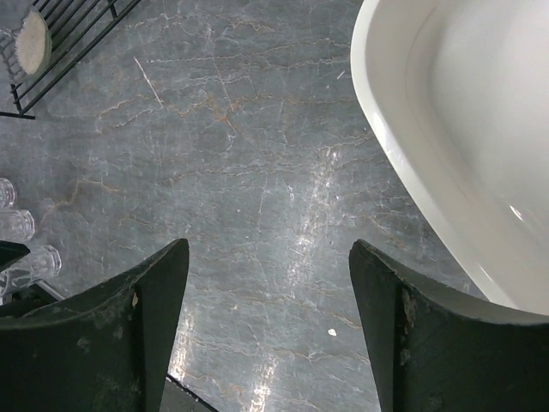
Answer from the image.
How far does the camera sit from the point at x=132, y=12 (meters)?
Around 0.354 meters

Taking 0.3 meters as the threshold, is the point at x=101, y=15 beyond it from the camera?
Yes

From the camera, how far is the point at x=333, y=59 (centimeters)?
Around 26.2 centimeters

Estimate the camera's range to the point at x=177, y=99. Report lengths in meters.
Around 0.338 meters

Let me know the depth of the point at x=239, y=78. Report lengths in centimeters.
Around 30.2 centimeters

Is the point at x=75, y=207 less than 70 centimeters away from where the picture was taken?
Yes

